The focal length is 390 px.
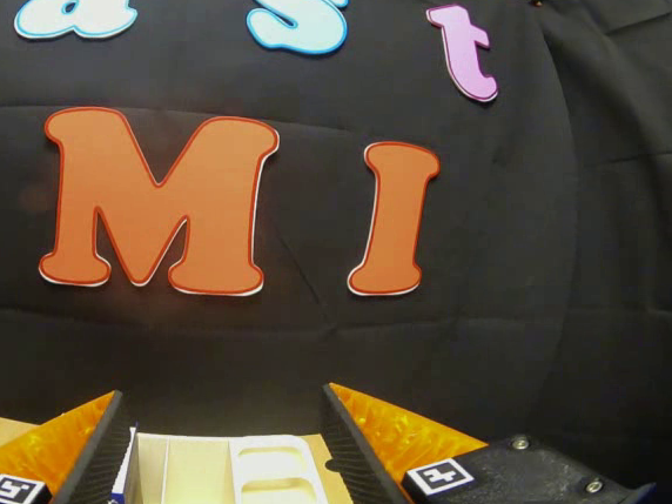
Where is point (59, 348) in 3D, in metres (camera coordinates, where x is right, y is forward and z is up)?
(-0.454, 0.498, -0.203)

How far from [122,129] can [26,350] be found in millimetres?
476

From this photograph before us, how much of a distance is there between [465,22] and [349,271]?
2.219 ft

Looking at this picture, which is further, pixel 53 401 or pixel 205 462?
pixel 53 401

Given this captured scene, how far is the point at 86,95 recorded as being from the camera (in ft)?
1.421

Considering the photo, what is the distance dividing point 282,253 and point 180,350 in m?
0.253

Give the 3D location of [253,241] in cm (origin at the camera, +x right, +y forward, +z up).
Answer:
(-12.5, 56.0, 1.8)

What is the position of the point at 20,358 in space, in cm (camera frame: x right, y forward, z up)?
(-53.9, 47.5, -24.0)

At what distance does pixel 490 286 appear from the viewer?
77.1 cm

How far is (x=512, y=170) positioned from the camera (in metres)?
0.750

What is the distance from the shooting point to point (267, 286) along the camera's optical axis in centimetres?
58.9

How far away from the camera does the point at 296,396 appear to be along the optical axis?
68.2cm

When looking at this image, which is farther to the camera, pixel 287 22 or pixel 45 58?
pixel 287 22

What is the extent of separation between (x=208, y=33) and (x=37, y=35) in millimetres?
306

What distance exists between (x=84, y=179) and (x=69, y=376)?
409mm

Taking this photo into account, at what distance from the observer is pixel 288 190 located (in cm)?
56.8

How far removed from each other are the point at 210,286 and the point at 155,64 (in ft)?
1.347

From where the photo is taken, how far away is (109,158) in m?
0.456

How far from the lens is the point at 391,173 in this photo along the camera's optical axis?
0.628m

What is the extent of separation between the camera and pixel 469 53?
2.234 feet

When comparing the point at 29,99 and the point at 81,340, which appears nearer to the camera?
the point at 29,99
